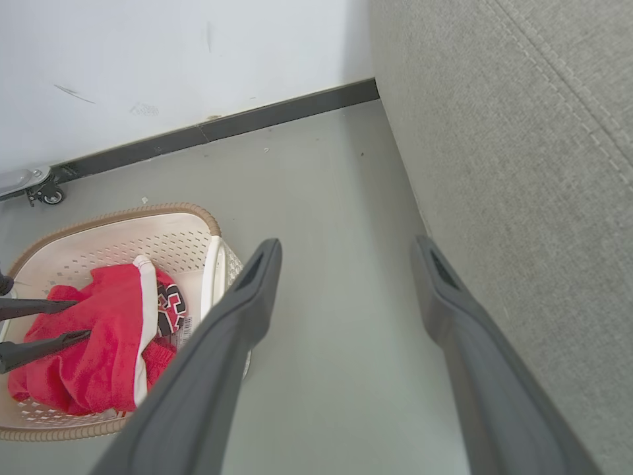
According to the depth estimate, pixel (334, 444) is 14.5 inches from the camera.
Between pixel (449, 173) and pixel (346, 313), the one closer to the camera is pixel (449, 173).
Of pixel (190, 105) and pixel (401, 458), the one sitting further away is pixel (190, 105).
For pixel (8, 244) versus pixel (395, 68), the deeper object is pixel (8, 244).
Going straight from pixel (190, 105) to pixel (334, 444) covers 22.4 inches.
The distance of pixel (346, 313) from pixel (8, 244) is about 27.3 inches.
